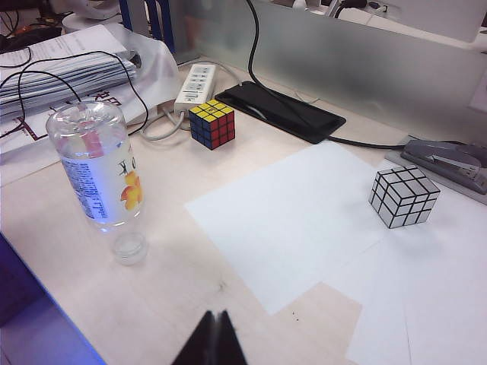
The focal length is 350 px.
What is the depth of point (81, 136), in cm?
29.8
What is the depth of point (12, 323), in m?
1.259
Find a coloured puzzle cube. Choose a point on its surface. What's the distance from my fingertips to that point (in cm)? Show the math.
Where the fingertips would meet: pixel (215, 315), depth: about 9.6 cm
Coloured puzzle cube: pixel (211, 124), depth: about 58.1 cm
Forward = object depth - fingertip depth = 58.1 - 9.6 = 48.5 cm
Right of the fingertips: about -5.2 cm
Down from the fingertips: about -13.3 cm
Total distance = sqrt(forward^2 + right^2 + down^2) = sqrt(48.5^2 + (-5.2)^2 + (-13.3)^2) = 50.6 cm
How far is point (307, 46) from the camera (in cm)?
70.7
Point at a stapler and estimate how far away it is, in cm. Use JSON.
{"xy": [449, 161], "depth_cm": 54.0}
